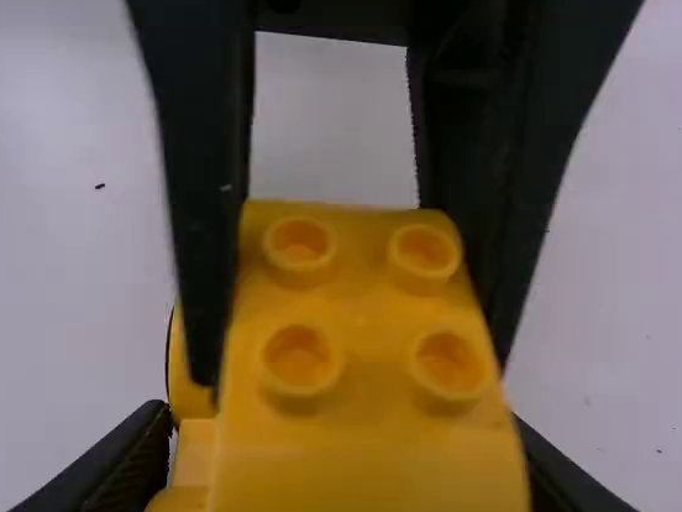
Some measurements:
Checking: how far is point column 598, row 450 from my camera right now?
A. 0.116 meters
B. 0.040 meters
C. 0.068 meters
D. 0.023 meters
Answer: A.
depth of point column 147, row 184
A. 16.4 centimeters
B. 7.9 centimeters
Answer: A.
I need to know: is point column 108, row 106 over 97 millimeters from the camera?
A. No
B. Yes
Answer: B.
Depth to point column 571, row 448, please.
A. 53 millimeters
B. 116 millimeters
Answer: B.
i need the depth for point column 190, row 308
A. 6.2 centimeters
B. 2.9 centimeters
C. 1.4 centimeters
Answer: A.
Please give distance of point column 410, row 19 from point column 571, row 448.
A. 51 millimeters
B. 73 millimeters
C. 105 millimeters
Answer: C.
